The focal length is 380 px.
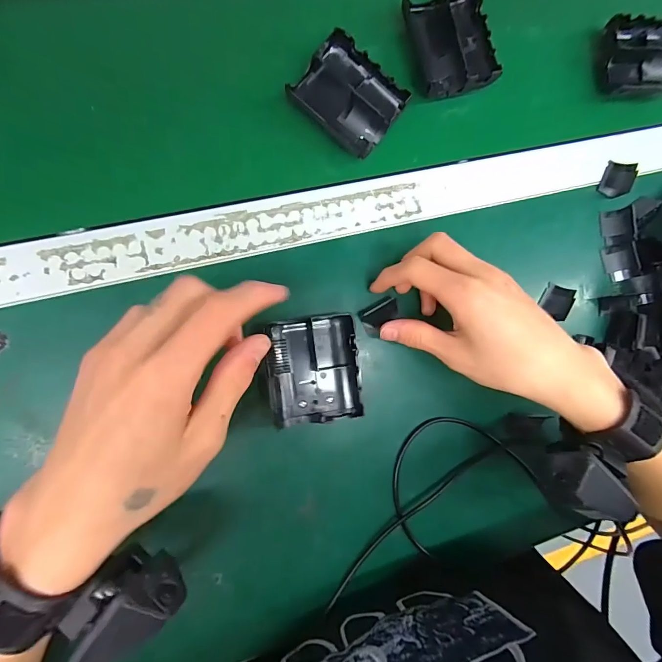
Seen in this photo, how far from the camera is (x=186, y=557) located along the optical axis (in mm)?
275

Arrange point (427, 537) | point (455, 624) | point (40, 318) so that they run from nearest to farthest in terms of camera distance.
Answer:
point (455, 624)
point (40, 318)
point (427, 537)

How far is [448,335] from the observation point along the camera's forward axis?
0.271 m

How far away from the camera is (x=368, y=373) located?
314mm

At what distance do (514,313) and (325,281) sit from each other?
14.2 centimetres

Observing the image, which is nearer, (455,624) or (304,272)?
(455,624)

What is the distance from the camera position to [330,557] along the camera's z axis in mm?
303

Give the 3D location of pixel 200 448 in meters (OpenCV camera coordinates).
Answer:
(-0.064, 0.058, 0.186)

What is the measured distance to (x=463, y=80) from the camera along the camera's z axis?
0.311 m

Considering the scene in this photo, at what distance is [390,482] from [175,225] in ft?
0.871

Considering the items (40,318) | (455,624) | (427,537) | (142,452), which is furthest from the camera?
(427,537)

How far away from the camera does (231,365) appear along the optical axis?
19.7 centimetres

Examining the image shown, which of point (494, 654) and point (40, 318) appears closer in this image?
point (494, 654)

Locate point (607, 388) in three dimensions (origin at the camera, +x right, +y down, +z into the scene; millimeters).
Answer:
(180, 38, 245)

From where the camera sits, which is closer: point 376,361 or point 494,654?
point 494,654

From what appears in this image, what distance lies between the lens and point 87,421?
0.560 ft

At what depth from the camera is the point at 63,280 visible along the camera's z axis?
0.272 meters

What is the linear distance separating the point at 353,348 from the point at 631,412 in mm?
182

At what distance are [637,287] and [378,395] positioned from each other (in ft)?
0.857

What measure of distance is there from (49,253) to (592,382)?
0.383m

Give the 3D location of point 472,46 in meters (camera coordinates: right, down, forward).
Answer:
(0.118, -0.238, 0.316)

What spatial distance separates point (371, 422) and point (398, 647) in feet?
0.475

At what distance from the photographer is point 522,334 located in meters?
0.240
